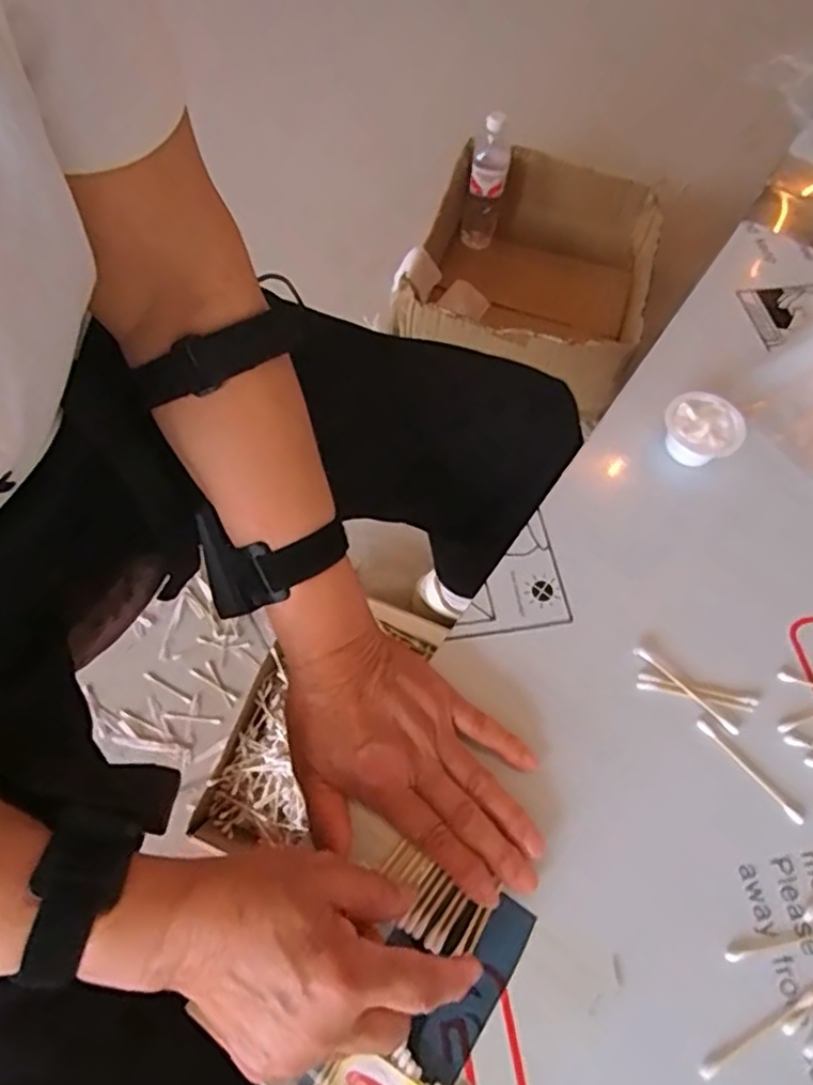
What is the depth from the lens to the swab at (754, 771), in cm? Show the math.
Edges: (698, 717), (803, 821)
True span parallel to the image plane: about 8.6 cm
Apparent span = sqrt((803 - 698)^2 + (821 - 717)^2) = 148 px
Focal length: about 660 px
Distance from the camera = focal length * true span / apparent span = 660 * 8.6 / 148 = 38.4 cm
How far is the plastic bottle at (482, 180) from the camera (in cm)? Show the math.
Edges: (499, 111), (475, 249)
True span parallel to the image plane: about 24.6 cm
Apparent span = sqrt((499 - 475)^2 + (249 - 111)^2) = 140 px
Distance from the camera = focal length * true span / apparent span = 660 * 24.6 / 140 = 116.0 cm
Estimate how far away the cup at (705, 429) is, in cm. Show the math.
Edges: (664, 428), (746, 428)
True span parallel to the image plane: about 6.0 cm
Apparent span = 746 - 664 = 82 px
Distance from the camera = focal length * true span / apparent span = 660 * 6.0 / 82 = 48.3 cm
